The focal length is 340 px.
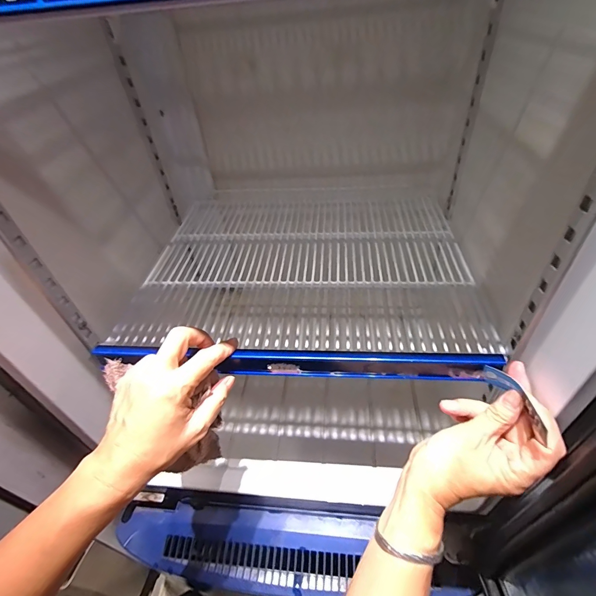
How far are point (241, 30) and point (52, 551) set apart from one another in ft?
1.98

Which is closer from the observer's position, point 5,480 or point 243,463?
point 5,480

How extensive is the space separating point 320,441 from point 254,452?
0.10 meters

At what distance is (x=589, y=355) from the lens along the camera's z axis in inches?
9.27

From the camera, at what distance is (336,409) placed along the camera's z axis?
551mm

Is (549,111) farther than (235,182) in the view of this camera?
No

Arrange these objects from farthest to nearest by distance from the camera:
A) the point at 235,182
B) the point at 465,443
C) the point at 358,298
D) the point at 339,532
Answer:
the point at 358,298
the point at 235,182
the point at 339,532
the point at 465,443

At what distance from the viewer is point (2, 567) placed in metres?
0.24

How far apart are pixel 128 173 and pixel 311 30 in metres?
0.32

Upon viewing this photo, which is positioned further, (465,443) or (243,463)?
(243,463)

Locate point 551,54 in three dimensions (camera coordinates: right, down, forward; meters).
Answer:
(0.206, -0.197, 0.276)

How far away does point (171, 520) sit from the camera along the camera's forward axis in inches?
19.64

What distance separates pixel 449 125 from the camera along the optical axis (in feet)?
1.73

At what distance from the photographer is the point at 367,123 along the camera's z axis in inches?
21.38

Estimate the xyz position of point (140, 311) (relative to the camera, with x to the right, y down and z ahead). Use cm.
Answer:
(-19.7, 1.7, 42.7)

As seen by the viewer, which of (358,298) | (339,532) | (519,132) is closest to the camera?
(519,132)

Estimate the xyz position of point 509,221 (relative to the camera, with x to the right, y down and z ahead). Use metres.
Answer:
(0.214, -0.078, 0.345)

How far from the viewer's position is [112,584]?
569 mm

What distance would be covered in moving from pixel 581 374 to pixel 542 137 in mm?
196

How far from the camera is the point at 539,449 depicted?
0.876ft

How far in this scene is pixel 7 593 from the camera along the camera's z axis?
0.23 m

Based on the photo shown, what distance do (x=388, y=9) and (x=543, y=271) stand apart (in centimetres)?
40.0

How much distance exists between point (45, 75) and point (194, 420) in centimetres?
35.8
